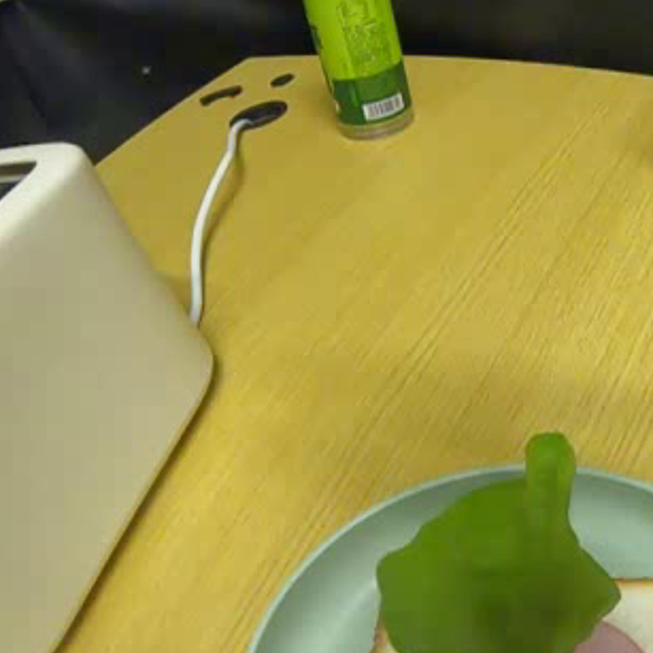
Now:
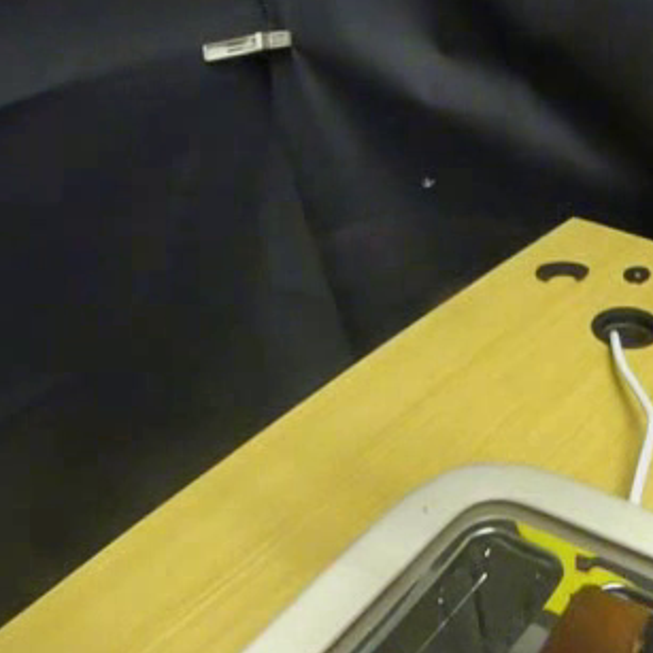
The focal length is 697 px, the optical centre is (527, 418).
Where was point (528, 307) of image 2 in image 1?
[188, 127]
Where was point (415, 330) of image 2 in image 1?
[105, 169]
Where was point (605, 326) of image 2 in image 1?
[239, 120]
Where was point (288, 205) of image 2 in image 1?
[34, 117]
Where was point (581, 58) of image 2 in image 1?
out of view
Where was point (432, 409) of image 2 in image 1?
hidden
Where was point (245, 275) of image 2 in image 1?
hidden
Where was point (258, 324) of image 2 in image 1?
hidden
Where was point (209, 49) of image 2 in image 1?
out of view
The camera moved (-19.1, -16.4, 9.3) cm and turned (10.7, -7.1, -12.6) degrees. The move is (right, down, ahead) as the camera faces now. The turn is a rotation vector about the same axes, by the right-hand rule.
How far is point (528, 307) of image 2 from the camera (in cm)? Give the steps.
Same point in image 1: (188, 127)
Lens distortion: too large to triangulate
Depth ~ 57.9 cm
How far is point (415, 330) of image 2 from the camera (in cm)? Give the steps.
Same point in image 1: (105, 169)
Lens distortion: too large to triangulate
Depth ~ 55.5 cm
